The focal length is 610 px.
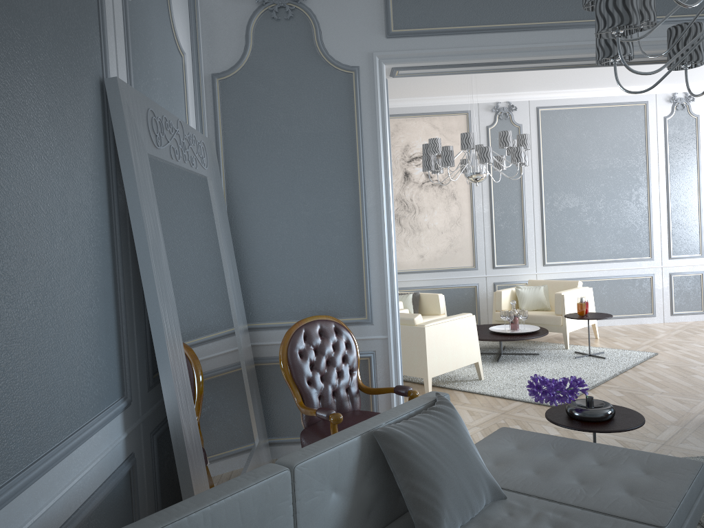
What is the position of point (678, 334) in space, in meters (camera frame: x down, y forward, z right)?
(0.85, 6.41, 3.44)

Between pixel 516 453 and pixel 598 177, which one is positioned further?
pixel 598 177

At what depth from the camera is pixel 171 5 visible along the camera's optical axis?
8.95 feet

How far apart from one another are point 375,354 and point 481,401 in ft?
4.29

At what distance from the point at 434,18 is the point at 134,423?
2.59m

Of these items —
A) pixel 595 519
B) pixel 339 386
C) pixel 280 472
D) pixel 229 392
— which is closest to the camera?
pixel 280 472

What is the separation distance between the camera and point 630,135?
7053mm

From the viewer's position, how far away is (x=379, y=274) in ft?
11.3

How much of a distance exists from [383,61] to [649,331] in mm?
4867

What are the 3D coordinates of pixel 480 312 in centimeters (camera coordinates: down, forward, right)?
(69, 711, 150)

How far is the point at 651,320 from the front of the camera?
7131 mm

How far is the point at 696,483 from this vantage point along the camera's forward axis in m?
2.07

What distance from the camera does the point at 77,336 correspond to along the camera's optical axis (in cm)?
165

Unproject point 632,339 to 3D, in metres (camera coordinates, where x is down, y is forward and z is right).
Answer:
(0.89, 6.29, 2.89)

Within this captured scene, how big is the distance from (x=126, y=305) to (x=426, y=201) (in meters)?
5.35

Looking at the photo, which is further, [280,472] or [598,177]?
[598,177]

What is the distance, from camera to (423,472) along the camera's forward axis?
1.76 m

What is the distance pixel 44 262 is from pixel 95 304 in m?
0.32

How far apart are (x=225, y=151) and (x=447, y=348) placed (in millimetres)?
2290

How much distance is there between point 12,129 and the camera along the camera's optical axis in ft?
4.51

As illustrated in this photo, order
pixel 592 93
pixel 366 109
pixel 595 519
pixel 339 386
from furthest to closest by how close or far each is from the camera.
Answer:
pixel 592 93 → pixel 366 109 → pixel 339 386 → pixel 595 519

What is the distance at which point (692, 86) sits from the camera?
23.0 ft

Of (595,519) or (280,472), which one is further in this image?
(595,519)
